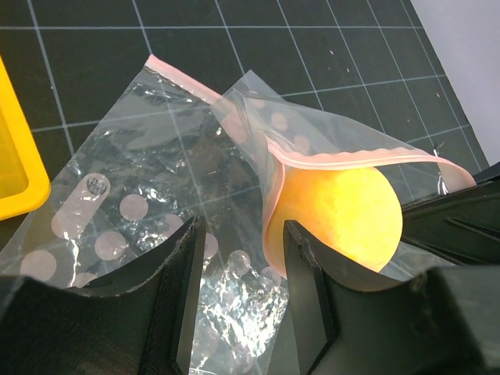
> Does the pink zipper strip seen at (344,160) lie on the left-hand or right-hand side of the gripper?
Right for the pink zipper strip seen at (344,160).
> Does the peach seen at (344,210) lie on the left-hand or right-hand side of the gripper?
Right for the peach seen at (344,210).
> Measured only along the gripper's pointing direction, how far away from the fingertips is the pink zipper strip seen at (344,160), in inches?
The pink zipper strip seen at (344,160) is 1.1 inches ahead.
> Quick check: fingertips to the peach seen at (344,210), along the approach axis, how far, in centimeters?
0.7 centimeters from the fingertips.
